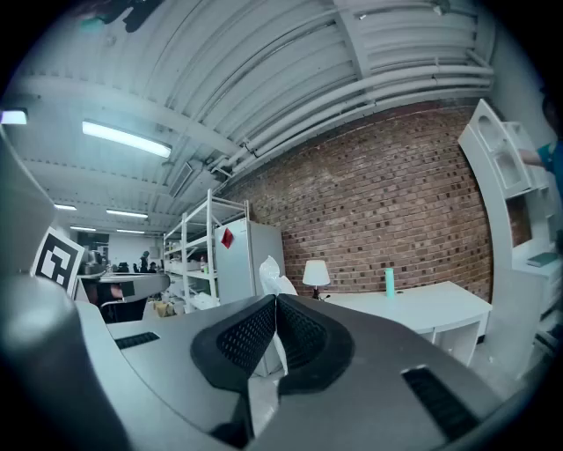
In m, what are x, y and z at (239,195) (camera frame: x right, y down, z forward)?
(-0.660, -0.543, 2.123)

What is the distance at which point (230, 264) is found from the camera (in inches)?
44.98

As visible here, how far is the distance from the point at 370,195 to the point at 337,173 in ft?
1.370

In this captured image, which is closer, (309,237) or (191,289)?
(309,237)

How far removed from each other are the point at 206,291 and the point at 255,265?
134.2 cm

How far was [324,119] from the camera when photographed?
1213mm

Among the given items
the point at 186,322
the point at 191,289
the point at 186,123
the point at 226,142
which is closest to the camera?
the point at 186,322

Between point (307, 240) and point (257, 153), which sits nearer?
point (307, 240)

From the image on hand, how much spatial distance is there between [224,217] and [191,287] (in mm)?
1307

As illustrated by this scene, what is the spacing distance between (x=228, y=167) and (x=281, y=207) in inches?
43.45

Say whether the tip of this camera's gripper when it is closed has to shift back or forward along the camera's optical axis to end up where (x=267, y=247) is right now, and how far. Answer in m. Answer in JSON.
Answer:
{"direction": "forward", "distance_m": 1.160}

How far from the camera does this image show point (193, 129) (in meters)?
1.250

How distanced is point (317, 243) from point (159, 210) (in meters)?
4.589

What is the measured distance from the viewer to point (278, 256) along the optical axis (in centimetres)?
137.8

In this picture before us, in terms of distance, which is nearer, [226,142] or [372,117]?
[372,117]

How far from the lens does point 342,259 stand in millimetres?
1179

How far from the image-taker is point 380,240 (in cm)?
100.6

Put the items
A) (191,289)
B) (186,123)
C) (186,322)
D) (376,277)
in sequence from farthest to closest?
(191,289) > (186,123) > (376,277) > (186,322)

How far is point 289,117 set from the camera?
114.4cm

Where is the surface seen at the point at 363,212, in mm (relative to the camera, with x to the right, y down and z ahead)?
(779, -140, 1109)

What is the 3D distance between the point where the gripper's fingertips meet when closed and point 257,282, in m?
1.038

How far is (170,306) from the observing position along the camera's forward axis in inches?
76.40

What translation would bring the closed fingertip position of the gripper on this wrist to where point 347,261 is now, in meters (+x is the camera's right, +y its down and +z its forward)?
(0.647, 0.259, 1.042)

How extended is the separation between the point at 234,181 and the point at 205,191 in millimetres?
676

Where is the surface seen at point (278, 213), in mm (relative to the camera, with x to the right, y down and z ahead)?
(-14, -177, 1647)

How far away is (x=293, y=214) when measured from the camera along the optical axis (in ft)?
5.008

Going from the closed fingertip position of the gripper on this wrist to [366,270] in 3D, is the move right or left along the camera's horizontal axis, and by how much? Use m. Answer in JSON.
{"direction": "right", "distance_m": 0.789}
